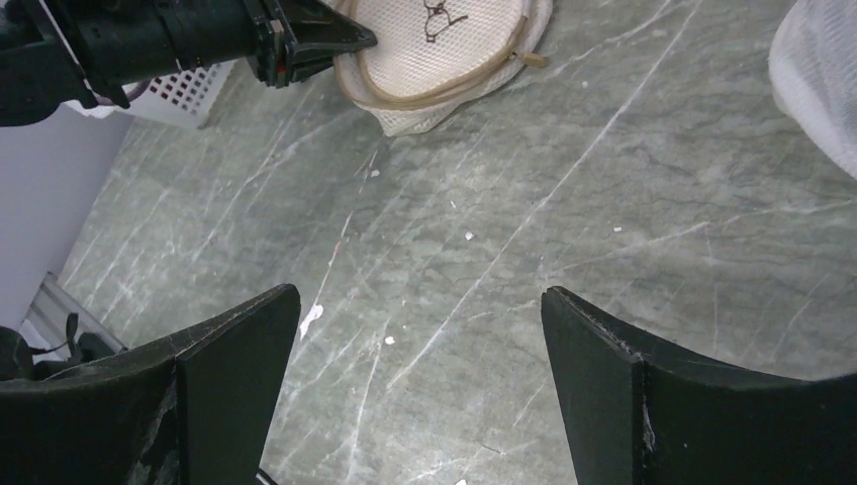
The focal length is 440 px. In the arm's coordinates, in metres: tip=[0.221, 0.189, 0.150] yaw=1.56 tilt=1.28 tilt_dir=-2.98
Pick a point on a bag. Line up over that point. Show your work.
Bag: pixel (456, 44)
Where the gripper would land: (546, 344)
Offset right in the image ~ -0.040 m
Offset up in the image ~ 0.225 m
Image right, in the arm's axes = (cos(yaw), sin(yaw)) = (cos(1.56), sin(1.56)) = (0.011, 1.000)
Image up, in the arm's axes = (-sin(yaw), cos(yaw)) = (-1.000, 0.011)
Move = offset right * image right + offset up * image up = -0.040 * (0.011, 1.000) + 0.225 * (-1.000, 0.011) = (-0.225, -0.038) m
Target = tip + move = (0.221, 0.189) + (-0.225, -0.038) = (-0.004, 0.151) m
Distance to move = sqrt((-0.225)**2 + (-0.038)**2) = 0.228 m
Already lined up (within 0.02 m)? 0.228 >= 0.02, so no
